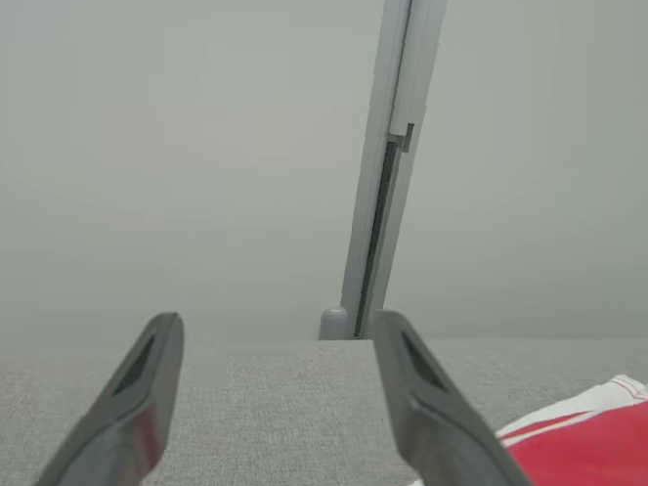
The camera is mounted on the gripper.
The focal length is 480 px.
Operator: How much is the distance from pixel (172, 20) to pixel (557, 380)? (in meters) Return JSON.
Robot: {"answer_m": 0.513}
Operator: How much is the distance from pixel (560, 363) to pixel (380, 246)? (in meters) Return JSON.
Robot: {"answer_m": 0.327}
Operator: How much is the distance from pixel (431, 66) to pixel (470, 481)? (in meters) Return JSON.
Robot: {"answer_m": 0.592}
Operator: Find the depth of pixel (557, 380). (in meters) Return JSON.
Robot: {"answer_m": 0.350}
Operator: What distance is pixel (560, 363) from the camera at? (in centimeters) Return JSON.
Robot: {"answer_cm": 38.3}
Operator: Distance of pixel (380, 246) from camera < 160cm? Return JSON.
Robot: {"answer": true}
